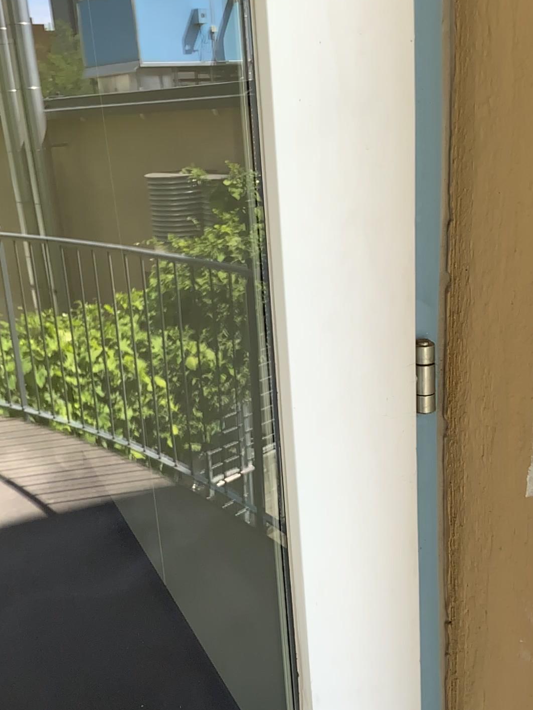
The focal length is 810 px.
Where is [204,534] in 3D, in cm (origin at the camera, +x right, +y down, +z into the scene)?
(-16, 47, 209)

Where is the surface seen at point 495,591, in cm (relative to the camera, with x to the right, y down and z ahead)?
(21, 22, 74)

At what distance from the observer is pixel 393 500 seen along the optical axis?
0.75 m

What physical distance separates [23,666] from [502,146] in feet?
7.45

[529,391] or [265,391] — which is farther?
[265,391]

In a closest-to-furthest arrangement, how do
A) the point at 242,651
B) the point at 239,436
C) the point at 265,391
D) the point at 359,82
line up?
the point at 359,82
the point at 265,391
the point at 239,436
the point at 242,651

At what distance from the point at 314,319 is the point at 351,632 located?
1.05ft

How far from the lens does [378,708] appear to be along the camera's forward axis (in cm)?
82

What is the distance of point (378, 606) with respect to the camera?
78cm

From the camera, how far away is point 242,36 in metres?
0.65

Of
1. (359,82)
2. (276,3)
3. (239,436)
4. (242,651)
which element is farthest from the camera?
(242,651)

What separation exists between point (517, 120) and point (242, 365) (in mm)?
1083

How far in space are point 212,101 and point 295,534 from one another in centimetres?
108

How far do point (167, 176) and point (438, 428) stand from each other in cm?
123

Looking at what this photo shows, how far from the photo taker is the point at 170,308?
186 centimetres

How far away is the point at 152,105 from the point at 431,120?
124 cm

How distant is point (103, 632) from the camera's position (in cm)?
251

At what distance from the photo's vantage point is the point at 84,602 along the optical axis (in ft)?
8.77

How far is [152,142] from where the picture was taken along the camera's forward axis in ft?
6.21

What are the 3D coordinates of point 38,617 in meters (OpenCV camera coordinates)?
(-0.75, 0.87, 2.63)

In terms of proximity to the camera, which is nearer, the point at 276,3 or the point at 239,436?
the point at 276,3

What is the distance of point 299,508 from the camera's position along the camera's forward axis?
2.35 ft
